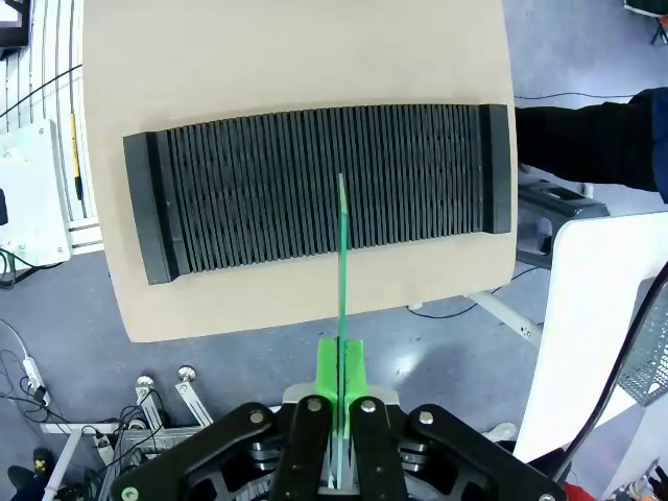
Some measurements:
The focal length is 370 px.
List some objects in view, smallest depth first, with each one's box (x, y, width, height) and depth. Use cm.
- black slotted rack: [124, 104, 386, 180], 43.3 cm
- gray plastic stool: [516, 181, 94, 88], 123.7 cm
- white power strip: [22, 357, 28, 49], 131.6 cm
- white power strip: [94, 435, 21, 32], 138.6 cm

